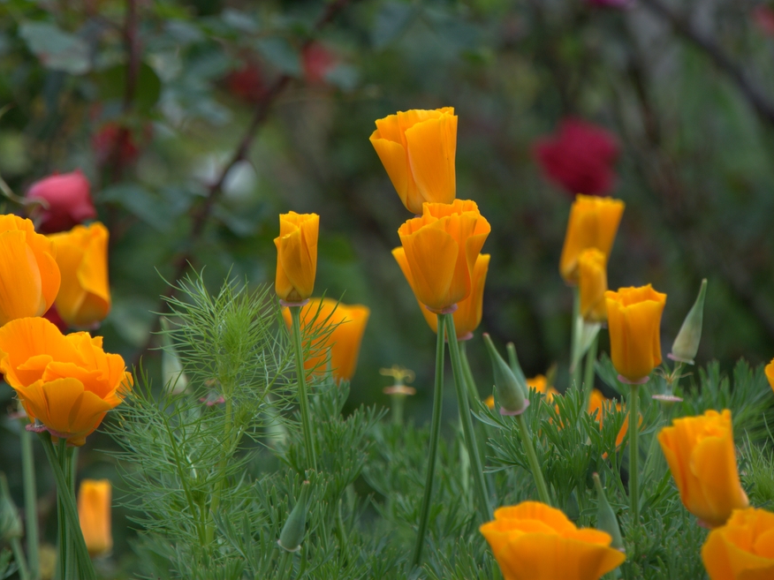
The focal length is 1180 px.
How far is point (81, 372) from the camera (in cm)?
39.3
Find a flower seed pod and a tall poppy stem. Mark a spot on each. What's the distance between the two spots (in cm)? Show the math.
Flower seed pod: at (690, 331), depth ~ 45.1 cm
Tall poppy stem: at (431, 446), depth ~ 42.6 cm
Offset in the image plane ~ 10.9 cm
Depth offset = 45.1 - 42.6 = 2.5 cm
Total distance = sqrt(offset in the image plane**2 + depth offset**2) = sqrt(10.9**2 + 2.5**2) = 11.2 cm
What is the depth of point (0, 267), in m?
0.413
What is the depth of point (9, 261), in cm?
41.3
